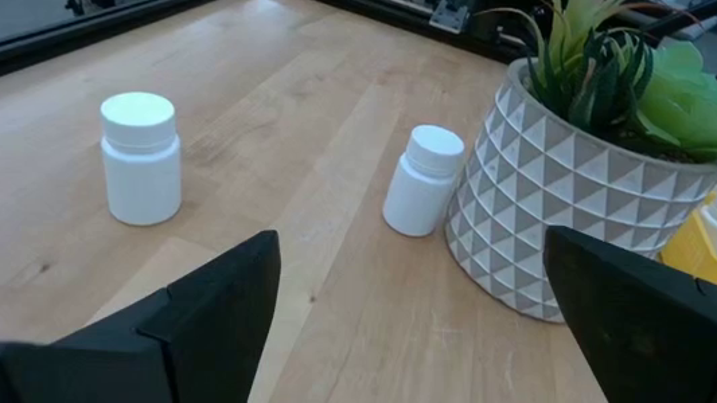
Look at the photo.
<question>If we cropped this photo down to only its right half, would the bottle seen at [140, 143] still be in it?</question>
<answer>no</answer>
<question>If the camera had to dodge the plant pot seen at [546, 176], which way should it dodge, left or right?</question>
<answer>left</answer>
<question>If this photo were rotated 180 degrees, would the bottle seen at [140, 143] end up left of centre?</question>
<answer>no</answer>
